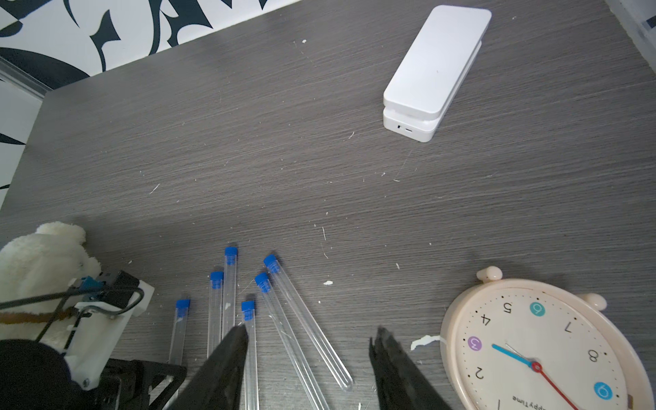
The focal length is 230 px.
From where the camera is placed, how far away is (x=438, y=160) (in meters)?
0.282

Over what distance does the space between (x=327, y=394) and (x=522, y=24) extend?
49.4 cm

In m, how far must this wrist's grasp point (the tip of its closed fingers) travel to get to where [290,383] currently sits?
0.205

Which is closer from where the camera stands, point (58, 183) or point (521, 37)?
point (521, 37)

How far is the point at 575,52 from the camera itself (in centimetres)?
27.8

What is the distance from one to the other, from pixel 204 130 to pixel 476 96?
16.53 inches

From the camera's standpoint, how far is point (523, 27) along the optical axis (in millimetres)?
306

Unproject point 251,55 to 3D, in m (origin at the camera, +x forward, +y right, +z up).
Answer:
(0.440, -0.124, 0.272)

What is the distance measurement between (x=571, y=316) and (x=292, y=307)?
0.252m

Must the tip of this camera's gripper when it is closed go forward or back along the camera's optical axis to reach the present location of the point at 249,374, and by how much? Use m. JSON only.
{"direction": "back", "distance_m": 0.024}

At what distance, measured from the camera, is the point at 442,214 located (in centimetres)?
26.1

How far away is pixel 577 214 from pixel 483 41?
9.38 inches

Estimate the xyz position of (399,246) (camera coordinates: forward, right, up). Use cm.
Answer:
(26.4, 9.6, -4.2)

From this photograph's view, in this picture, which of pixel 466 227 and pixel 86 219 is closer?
pixel 466 227

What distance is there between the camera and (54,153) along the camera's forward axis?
52.1 centimetres

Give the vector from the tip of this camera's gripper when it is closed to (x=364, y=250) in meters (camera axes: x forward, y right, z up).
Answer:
(0.178, 0.056, 0.002)

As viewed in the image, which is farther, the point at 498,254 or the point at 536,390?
the point at 498,254

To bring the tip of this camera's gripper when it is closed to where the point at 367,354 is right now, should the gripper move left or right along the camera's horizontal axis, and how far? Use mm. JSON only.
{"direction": "right", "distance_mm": 53}

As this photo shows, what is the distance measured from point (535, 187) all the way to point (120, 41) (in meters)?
0.822

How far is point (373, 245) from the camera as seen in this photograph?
272 mm

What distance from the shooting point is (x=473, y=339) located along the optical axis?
7.73 inches

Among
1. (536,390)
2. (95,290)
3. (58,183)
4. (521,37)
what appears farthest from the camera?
(58,183)

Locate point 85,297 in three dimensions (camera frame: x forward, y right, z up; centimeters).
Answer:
(22.0, -22.1, -8.1)

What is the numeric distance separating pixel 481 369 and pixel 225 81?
528 millimetres

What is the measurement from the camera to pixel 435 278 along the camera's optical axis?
24.5 cm

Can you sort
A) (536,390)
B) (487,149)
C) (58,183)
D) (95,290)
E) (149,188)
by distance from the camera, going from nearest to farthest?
(536,390) → (95,290) → (487,149) → (149,188) → (58,183)

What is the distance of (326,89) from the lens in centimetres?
36.3
